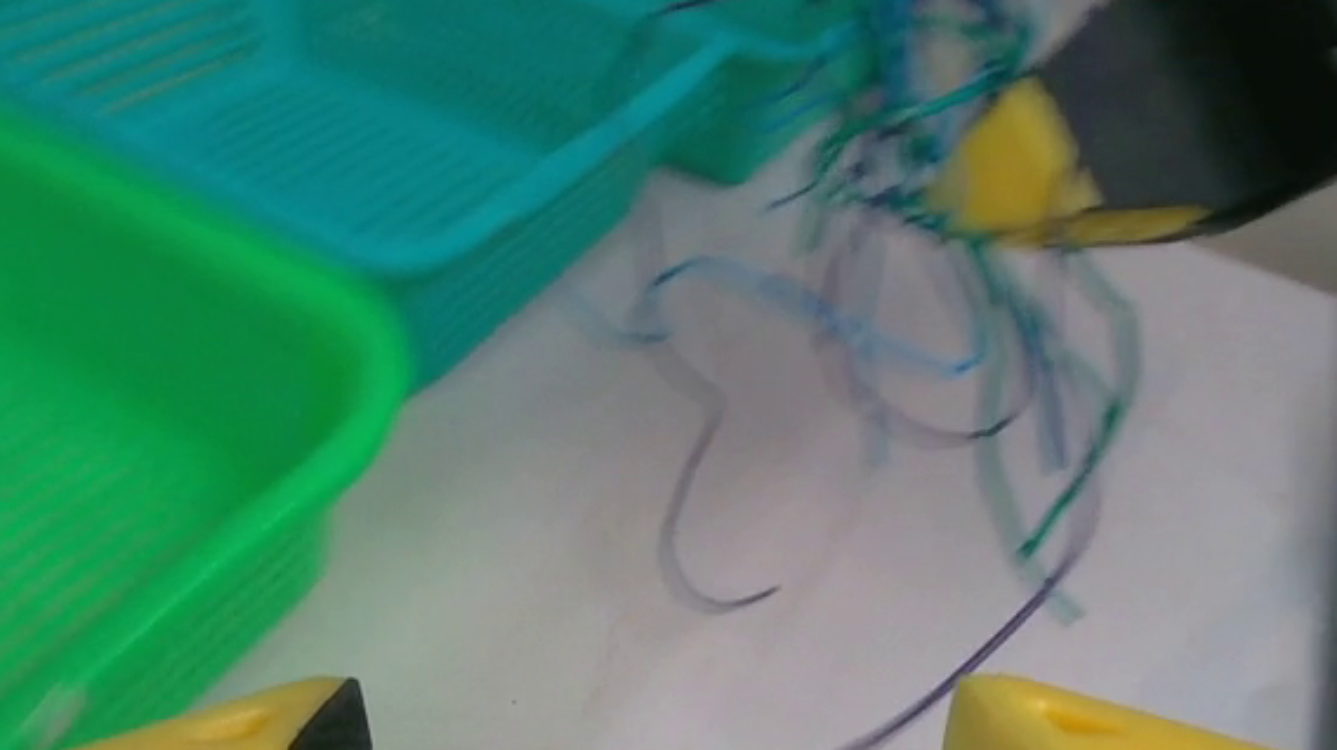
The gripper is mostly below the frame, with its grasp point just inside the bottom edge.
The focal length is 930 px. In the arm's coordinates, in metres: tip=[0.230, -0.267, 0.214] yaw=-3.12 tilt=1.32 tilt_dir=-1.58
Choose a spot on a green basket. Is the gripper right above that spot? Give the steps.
Green basket: pixel (137, 402)
Where the gripper would land: below the picture
Gap right in the picture: about -0.189 m
Gap up in the picture: about 0.230 m
Picture right, in the arm's axes = (cos(yaw), sin(yaw)) = (cos(-3.12), sin(-3.12)) = (-1.000, -0.022)
Picture up, in the arm's axes = (-sin(yaw), cos(yaw)) = (0.022, -1.000)
Move = gap right * picture right + gap up * picture up = -0.189 * (-1.000, -0.022) + 0.230 * (0.022, -1.000) = (0.194, -0.226) m
Target = tip + move = (0.230, -0.267) + (0.194, -0.226) = (0.424, -0.493) m
Distance to move = sqrt(0.194^2 + (-0.226)^2) = 0.298 m
Lined up (within 0.02 m)? 0.298 >= 0.02, so no
